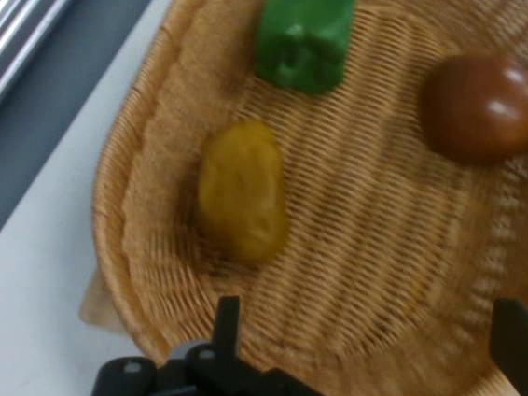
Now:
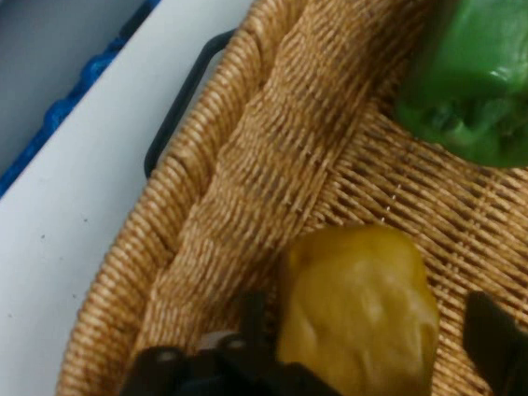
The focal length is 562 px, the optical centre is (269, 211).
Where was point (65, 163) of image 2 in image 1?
[79, 137]
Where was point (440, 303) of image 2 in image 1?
[300, 169]
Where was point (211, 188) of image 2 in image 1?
[158, 112]
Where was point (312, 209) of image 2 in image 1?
[223, 131]
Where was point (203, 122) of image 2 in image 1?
[145, 72]
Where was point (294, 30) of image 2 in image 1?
[190, 30]
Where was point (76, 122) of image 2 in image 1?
[83, 114]
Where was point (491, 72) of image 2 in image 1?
[287, 32]
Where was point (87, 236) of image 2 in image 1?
hidden
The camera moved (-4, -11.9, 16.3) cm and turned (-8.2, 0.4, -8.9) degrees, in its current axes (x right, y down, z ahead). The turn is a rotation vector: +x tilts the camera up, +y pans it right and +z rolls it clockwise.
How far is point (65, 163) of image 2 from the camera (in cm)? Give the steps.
In image 1: (79, 137)
Lens distortion: small
With the camera's turn undone = (79, 137) rotated by (8.2, -0.4, 8.9) degrees = (89, 23)
Parallax in y = 23 − 163 = -140 px
Pixels from centre = 23 − 211 = -188 px
Depth = (focal length × move down − pixels from centre × move ahead) / parallax = (562 × (-11.9) − (-188) × 16.3) / (-140) = (-6687.8 − (-3064.4)) / (-140) = -3623.4 / (-140) = 25.9 cm
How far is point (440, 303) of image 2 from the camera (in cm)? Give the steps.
In image 1: (300, 169)
Lens distortion: small
With the camera's turn undone = (300, 169) rotated by (8.2, -0.4, 8.9) degrees = (309, 92)
Parallax in y = 92 − 303 = -211 px
Pixels from centre = 92 − 211 = -119 px
Depth = (focal length × move down − pixels from centre × move ahead) / parallax = (562 × (-11.9) − (-119) × 16.3) / (-211) = (-6687.8 − (-1939.7)) / (-211) = -4748.1 / (-211) = 22.5 cm
